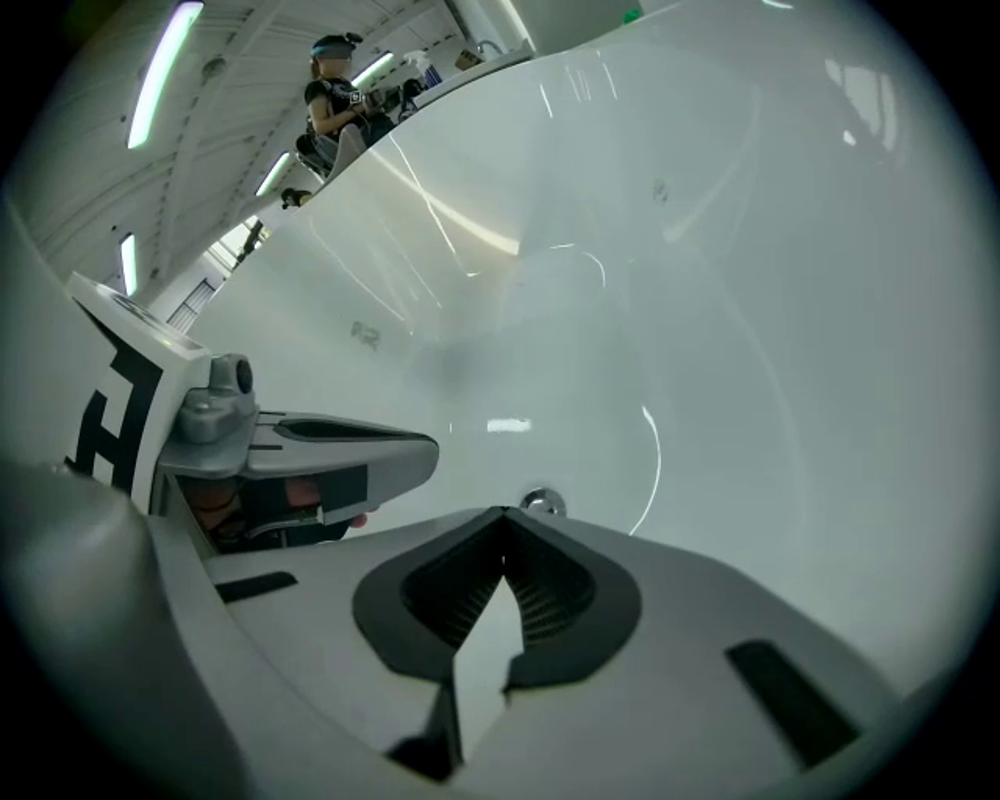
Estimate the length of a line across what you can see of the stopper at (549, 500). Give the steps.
True size ~ 5.8 cm
Edges: (523, 497), (565, 503)
Size in pixels = sqrt((565 - 523)**2 + (503 - 497)**2) = 42 px
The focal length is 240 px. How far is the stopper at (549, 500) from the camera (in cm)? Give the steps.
Depth = focal length * true size / size in pixels = 240 * 5.8 / 42 = 33.1 cm
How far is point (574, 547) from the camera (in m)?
0.069
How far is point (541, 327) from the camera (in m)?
0.461
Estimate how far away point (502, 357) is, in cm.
46.8
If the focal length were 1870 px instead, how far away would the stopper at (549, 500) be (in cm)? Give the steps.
Depth = focal length * true size / size in pixels = 1870 * 5.8 / 42 = 258.2 cm
